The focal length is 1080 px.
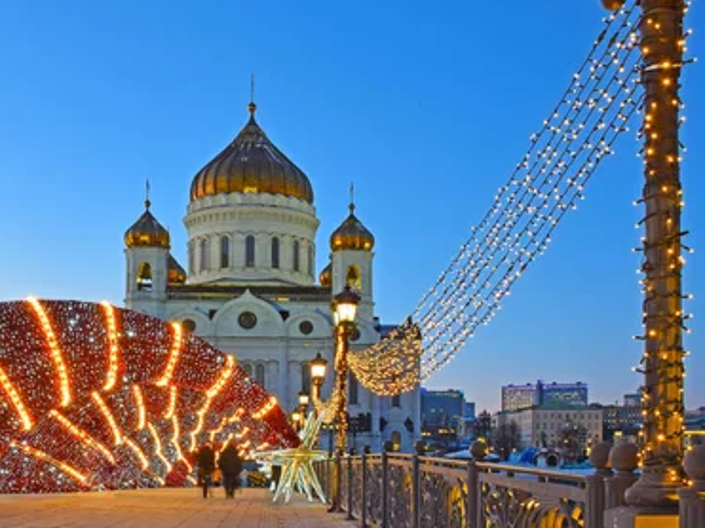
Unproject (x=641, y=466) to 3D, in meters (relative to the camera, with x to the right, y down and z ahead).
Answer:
(1.39, 0.98, 5.27)

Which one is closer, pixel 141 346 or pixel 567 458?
pixel 141 346

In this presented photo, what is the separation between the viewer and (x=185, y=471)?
2970 centimetres

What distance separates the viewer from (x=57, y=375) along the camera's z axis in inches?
765

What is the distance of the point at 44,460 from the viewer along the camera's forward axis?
22870mm

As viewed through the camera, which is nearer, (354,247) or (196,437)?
(196,437)

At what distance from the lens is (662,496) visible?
4.63 meters

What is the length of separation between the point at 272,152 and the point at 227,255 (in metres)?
8.21

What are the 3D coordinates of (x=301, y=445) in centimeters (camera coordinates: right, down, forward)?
(-120, 425, 2512)

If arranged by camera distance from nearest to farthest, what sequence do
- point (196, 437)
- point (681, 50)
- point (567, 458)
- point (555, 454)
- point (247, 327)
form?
point (681, 50) < point (196, 437) < point (555, 454) < point (567, 458) < point (247, 327)

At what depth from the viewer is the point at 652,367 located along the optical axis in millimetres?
5366

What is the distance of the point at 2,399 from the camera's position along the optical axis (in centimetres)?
1867

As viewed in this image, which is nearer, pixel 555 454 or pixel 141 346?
pixel 141 346

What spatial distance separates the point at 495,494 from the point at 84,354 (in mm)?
14472

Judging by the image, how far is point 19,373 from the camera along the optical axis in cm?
1877

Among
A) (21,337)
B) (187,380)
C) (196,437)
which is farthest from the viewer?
(196,437)

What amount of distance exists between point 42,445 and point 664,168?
19.8 m

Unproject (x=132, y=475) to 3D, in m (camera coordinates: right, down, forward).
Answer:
(-5.50, 5.29, 26.50)

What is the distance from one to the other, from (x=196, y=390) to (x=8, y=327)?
5.77 metres

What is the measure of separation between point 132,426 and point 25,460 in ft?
9.77

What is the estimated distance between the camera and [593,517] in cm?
493

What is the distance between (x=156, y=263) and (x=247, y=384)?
169 feet

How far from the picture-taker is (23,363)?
18.8m
